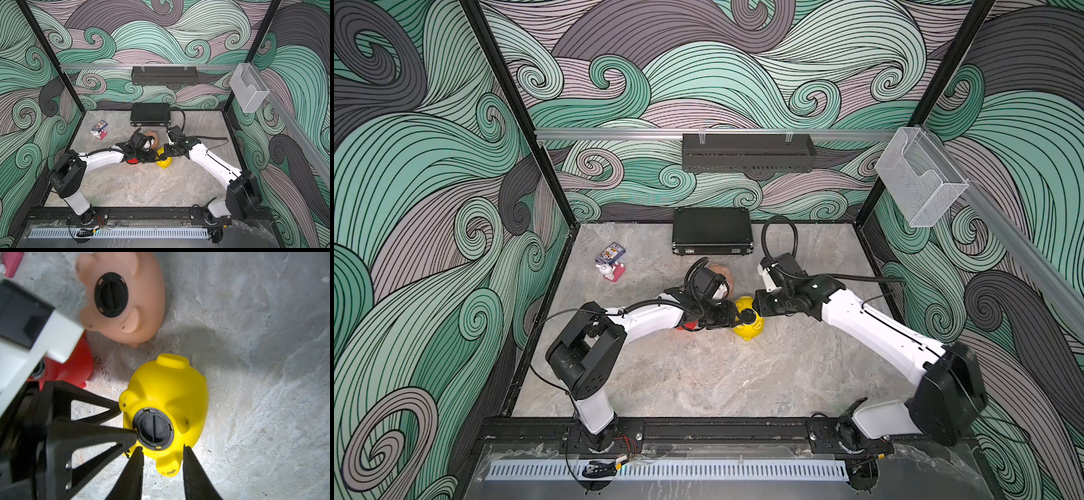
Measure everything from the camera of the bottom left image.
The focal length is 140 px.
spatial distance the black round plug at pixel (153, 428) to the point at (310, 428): 21.2 cm
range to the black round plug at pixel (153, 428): 14.8 cm
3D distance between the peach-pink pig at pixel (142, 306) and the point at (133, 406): 10.2 cm
